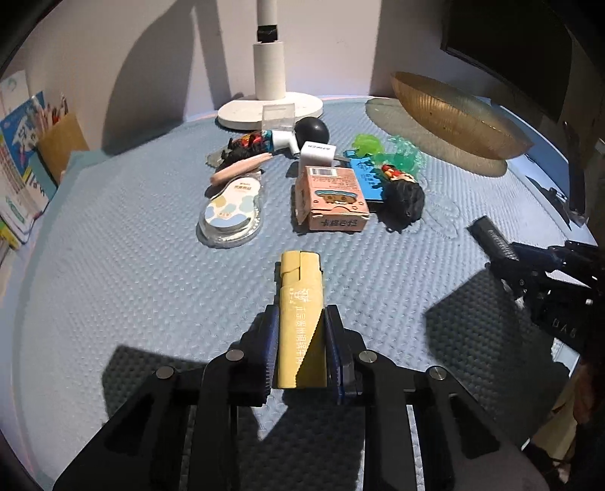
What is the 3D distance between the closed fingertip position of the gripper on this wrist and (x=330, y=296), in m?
0.022

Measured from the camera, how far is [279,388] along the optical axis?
0.103m

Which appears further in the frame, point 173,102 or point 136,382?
point 173,102

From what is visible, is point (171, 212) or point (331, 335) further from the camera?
point (171, 212)

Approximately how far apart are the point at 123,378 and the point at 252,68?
0.464m

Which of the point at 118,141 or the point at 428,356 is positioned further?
the point at 118,141

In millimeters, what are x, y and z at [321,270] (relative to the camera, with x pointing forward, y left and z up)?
(147, -14, -12)

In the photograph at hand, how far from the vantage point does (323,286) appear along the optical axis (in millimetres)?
142

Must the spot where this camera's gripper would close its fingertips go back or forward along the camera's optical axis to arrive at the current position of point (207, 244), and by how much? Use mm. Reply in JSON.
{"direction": "forward", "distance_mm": 30}

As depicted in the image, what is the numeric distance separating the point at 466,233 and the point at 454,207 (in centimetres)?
3.4

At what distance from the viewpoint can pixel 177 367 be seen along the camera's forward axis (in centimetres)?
10.9

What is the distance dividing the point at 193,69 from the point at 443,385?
48.6 centimetres

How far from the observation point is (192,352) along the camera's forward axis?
0.115 meters

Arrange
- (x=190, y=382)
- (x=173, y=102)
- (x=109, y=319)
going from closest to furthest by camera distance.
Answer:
(x=190, y=382)
(x=109, y=319)
(x=173, y=102)

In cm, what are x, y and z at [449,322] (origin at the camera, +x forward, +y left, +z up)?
(12.4, -9.8, -4.6)

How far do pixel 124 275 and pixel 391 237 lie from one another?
0.682 feet

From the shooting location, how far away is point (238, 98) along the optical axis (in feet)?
1.069

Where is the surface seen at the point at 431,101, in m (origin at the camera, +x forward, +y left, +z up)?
(0.208, -0.163, 0.188)

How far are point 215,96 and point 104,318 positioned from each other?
1.310 ft

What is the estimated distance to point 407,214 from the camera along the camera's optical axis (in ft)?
0.513

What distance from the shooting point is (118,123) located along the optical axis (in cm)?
29.0

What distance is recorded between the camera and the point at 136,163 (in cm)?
23.4

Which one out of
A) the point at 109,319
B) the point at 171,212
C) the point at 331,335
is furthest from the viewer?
the point at 171,212

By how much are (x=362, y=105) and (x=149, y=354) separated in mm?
428

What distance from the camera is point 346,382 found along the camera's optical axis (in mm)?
70

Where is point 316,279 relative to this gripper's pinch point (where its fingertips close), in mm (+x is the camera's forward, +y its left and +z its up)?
(0, -10, 20)

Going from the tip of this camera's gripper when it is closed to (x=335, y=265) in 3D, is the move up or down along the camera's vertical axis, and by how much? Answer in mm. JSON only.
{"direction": "up", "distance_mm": 27}
